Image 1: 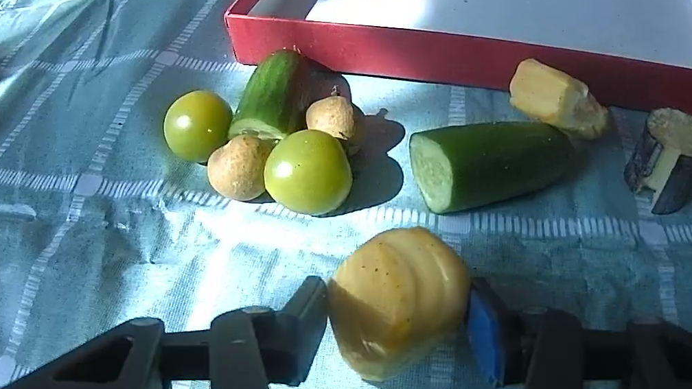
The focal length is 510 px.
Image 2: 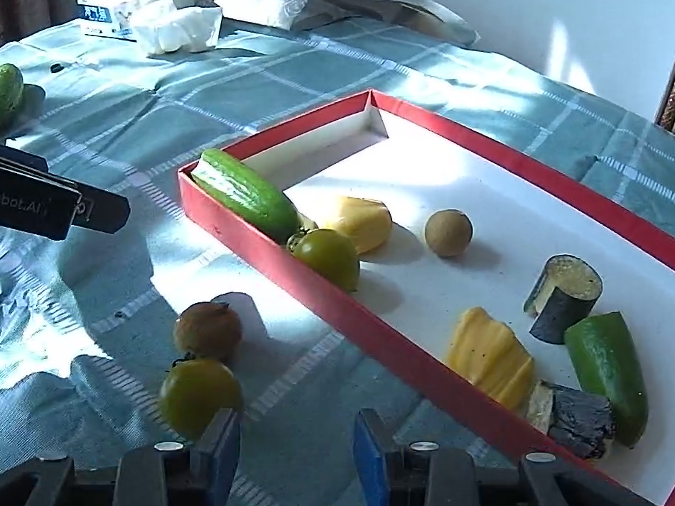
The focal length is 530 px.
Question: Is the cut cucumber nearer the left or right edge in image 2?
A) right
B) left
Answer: B

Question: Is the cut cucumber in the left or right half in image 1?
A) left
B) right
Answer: B

